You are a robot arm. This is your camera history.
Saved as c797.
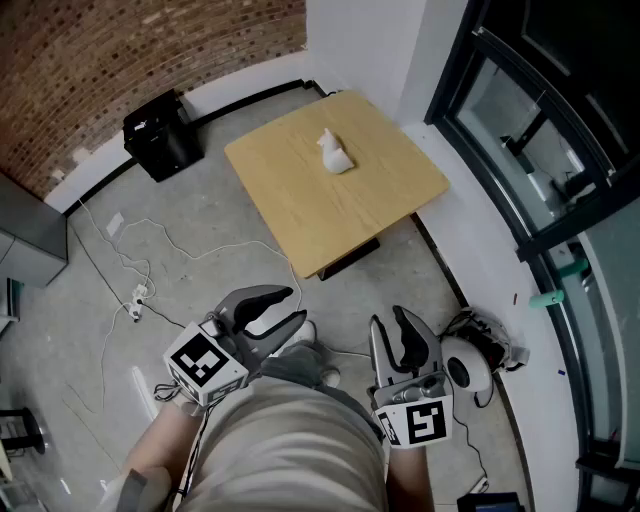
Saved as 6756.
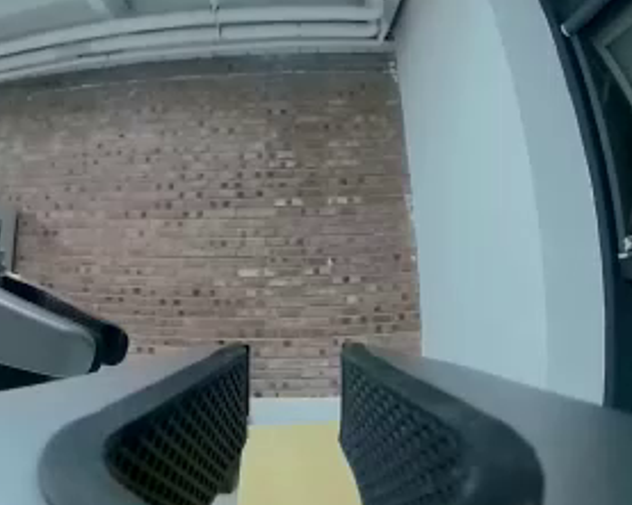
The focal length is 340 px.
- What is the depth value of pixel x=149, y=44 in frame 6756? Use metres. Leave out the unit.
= 1.84
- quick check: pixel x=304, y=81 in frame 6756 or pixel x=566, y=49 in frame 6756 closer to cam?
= pixel x=566, y=49 in frame 6756
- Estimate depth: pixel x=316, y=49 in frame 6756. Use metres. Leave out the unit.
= 2.13
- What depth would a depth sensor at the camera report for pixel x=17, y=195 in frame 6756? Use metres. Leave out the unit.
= 2.04
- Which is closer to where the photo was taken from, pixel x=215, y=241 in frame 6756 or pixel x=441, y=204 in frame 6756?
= pixel x=441, y=204 in frame 6756
